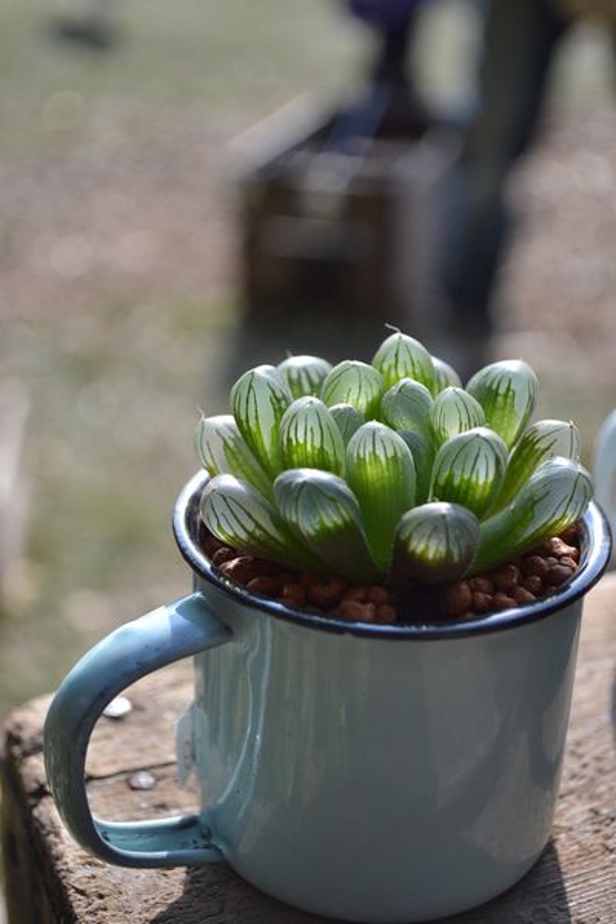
Operator: Quick question, how long is the dark blue rim at (402, 629)?
Robot: Approximately 3.1 in
Operator: What's the range from the camera to the mug handle at (88, 707)?
Robot: Approximately 15.4 in
Operator: How much is the distance from the mug handle at (88, 707) to the light blue mug at (341, 743)?
Robot: Approximately 1.9 in
Operator: Measure longest side of the leaf rosette at (390, 467).
Robot: Approximately 3.0 in
